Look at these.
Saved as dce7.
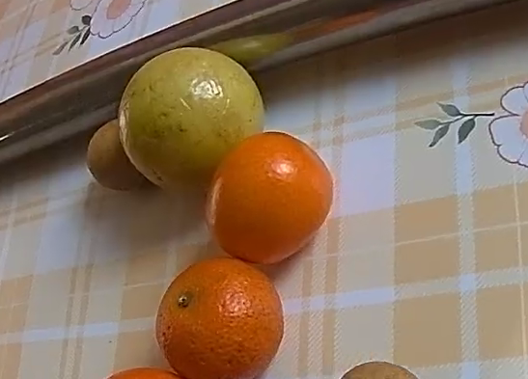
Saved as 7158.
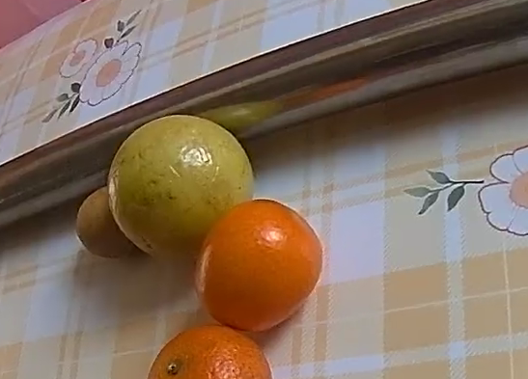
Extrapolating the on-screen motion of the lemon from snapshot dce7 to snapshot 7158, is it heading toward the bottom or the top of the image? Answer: the bottom
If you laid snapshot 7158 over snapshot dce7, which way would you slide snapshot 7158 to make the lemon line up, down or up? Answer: up
